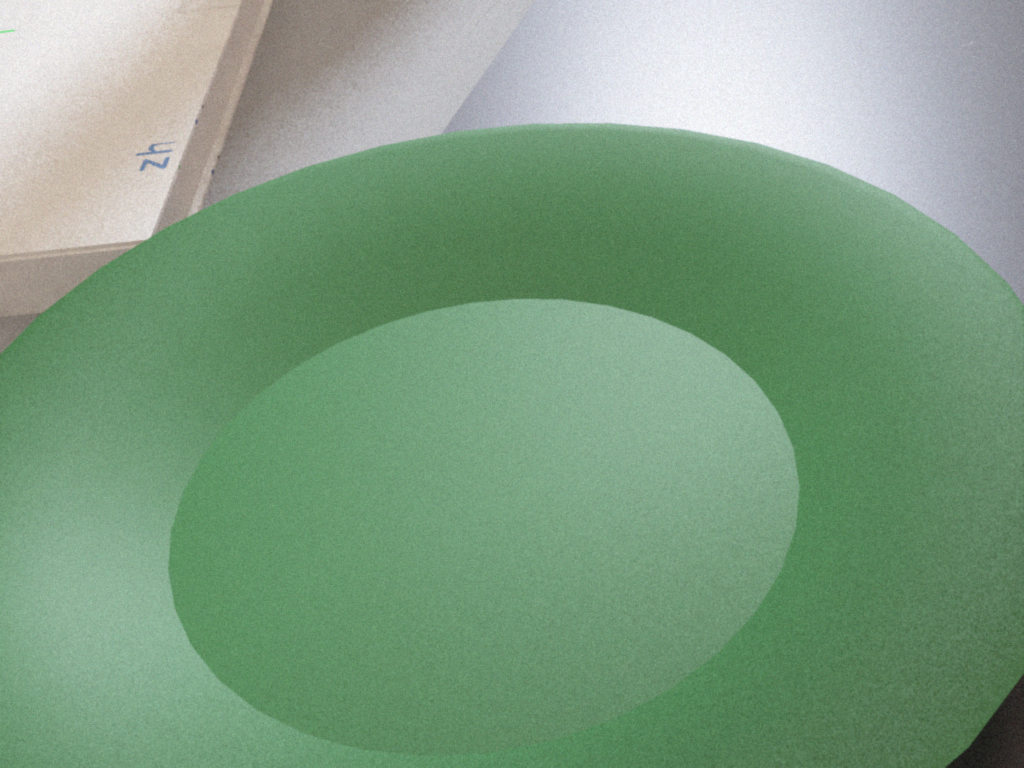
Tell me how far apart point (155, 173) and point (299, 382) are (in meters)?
0.076

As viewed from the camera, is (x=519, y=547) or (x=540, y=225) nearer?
(x=519, y=547)

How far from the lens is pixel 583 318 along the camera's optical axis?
25.8cm

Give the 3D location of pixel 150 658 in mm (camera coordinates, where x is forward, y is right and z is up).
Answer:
(206, -53, -40)

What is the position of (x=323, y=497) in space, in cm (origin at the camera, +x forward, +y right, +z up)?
(23.1, -3.1, -1.9)

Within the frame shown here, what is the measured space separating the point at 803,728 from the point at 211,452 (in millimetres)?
116

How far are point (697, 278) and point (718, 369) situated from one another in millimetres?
22

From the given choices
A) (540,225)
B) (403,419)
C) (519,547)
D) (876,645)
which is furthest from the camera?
(540,225)

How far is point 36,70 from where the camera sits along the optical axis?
351 millimetres

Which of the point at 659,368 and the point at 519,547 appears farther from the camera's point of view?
the point at 659,368

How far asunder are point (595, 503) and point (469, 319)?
5.6cm

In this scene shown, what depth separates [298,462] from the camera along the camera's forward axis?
23.8 centimetres

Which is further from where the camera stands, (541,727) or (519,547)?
(519,547)

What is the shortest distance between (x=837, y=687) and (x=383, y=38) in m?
0.244

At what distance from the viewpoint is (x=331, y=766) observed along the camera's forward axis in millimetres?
187

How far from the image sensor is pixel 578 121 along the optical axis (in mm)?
321

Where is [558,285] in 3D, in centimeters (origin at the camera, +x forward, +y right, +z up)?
(26.5, 0.9, 1.8)

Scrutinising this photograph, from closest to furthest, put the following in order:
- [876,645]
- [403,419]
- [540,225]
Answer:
1. [876,645]
2. [403,419]
3. [540,225]

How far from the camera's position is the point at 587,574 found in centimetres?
21.0

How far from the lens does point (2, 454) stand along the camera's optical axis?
23.3 centimetres

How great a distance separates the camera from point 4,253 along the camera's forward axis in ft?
0.939

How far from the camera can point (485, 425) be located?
23.9cm

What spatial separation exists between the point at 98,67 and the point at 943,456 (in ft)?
0.770
